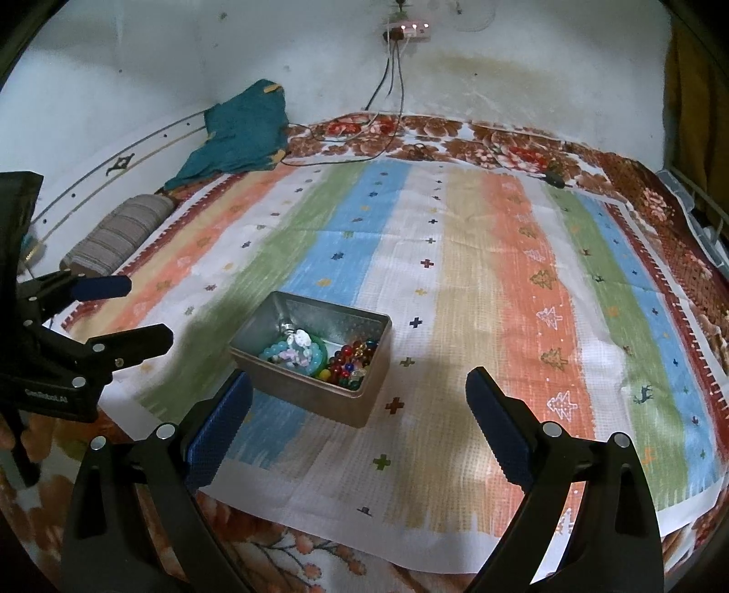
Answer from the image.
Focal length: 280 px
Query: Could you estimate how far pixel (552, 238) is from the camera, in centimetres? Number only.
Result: 44
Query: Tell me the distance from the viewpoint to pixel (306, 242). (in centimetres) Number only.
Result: 48
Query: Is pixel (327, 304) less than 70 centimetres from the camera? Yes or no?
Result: yes
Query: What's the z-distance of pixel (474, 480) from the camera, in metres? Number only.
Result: 0.19
